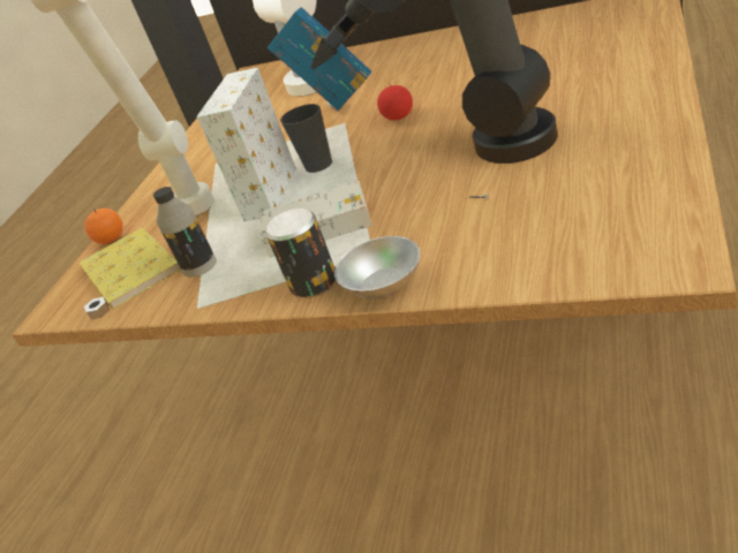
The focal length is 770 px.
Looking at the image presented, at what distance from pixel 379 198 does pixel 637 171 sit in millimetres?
404

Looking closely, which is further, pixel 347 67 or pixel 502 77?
pixel 347 67

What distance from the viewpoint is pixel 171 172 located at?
1.367m

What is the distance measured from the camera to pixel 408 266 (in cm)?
107.6

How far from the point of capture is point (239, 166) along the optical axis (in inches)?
49.99

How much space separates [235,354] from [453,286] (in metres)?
1.534

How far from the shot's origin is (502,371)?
6.751 ft

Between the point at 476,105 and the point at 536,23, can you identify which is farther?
the point at 536,23

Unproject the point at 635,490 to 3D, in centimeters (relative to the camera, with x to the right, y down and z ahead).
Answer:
(57.8, 46.3, 166.2)

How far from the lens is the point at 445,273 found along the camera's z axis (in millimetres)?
1058

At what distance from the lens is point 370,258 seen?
3.628 ft

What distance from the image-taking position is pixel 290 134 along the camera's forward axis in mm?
1369

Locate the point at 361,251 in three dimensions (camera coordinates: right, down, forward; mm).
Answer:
(-11, -36, 1104)

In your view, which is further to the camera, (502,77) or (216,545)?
(216,545)

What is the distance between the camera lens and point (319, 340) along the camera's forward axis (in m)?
2.383

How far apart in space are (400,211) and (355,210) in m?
0.078

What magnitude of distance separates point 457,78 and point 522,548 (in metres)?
0.996
